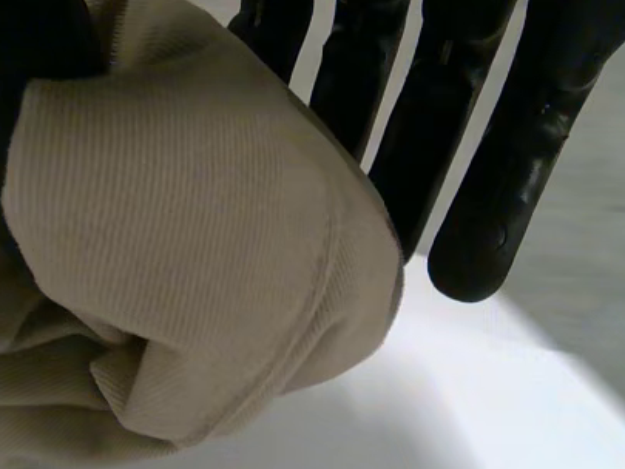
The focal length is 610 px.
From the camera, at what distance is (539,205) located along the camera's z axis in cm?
49.6

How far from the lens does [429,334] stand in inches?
10.52

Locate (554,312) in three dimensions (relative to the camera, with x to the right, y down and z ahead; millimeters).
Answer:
(203, 66, 518)

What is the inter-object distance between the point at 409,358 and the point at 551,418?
58mm

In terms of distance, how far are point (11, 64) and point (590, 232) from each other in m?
0.51

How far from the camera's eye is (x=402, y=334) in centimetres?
25.5

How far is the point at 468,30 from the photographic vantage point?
12.8 centimetres

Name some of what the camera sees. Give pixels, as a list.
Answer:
- tan cloth (179,226)

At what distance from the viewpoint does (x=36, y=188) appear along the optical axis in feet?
0.22

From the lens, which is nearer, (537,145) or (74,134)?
(74,134)

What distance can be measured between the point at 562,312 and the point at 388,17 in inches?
17.36

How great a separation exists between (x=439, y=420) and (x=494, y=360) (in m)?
0.07

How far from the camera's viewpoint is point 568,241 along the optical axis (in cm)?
50.5

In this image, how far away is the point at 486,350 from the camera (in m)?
0.27

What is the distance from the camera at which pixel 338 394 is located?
0.636 ft

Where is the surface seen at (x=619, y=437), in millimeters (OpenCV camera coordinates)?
(119, 79, 235)

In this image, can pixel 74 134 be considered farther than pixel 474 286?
No
